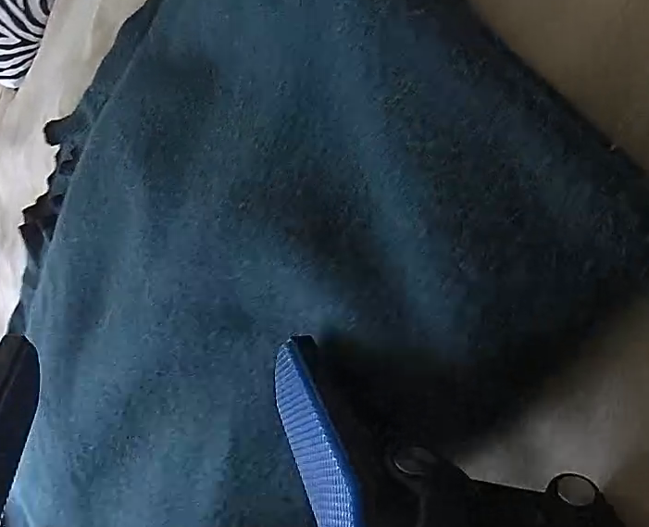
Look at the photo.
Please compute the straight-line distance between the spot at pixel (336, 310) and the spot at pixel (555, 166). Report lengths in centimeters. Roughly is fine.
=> 6 cm
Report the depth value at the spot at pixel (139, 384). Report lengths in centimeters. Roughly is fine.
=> 20 cm
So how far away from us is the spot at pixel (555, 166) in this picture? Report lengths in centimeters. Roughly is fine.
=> 9 cm
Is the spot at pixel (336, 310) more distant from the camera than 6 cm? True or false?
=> true
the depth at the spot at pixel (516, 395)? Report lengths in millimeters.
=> 103 mm
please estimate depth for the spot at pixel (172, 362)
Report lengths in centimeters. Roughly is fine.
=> 19 cm
